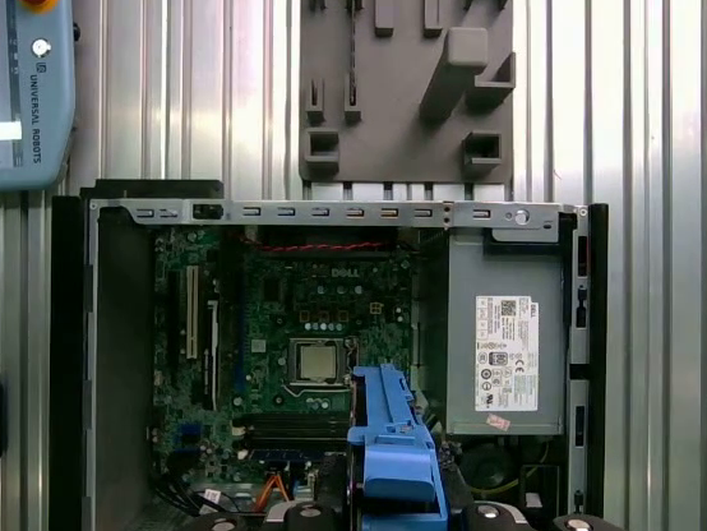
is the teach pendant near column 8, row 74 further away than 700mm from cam no
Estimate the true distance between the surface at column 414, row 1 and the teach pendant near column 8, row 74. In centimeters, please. 38.3cm
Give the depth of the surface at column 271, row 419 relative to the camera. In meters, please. 0.470m
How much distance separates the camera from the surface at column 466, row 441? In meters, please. 0.482m
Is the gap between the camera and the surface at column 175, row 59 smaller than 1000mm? yes
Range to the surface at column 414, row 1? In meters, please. 0.490m
